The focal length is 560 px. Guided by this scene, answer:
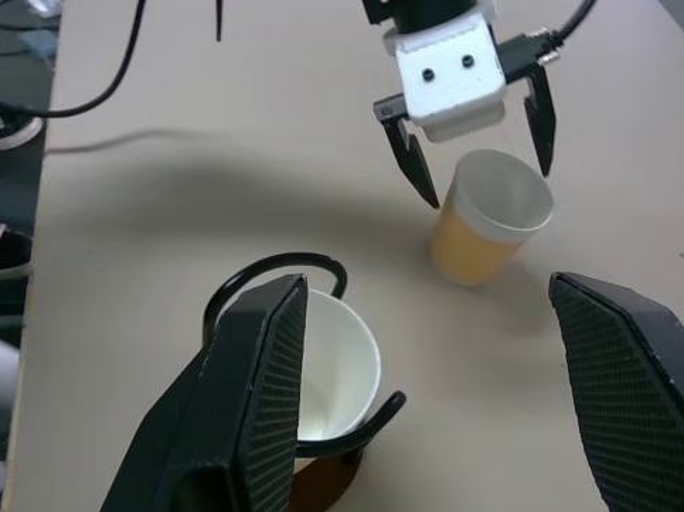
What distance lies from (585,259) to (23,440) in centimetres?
40.3

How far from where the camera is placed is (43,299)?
1.137 feet

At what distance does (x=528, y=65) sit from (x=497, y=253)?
0.144 meters

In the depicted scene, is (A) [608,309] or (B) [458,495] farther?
(B) [458,495]

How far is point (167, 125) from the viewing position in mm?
442

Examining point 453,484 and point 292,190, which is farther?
point 292,190

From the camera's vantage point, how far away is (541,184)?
0.369m

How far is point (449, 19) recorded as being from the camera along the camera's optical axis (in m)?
0.272

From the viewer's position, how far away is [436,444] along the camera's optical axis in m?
0.339

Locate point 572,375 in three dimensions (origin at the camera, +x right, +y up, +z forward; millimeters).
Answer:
(41, -21, 96)

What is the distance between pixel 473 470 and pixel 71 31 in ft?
1.529

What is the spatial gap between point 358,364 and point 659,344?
20.6 centimetres

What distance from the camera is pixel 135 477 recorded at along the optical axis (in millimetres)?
63

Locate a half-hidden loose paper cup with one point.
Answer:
(487, 218)

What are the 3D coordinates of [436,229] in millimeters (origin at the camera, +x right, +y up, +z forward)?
(69, 19, 401)

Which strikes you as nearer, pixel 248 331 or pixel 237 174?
pixel 248 331

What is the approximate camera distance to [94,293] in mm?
355

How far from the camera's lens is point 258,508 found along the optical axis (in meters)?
0.068
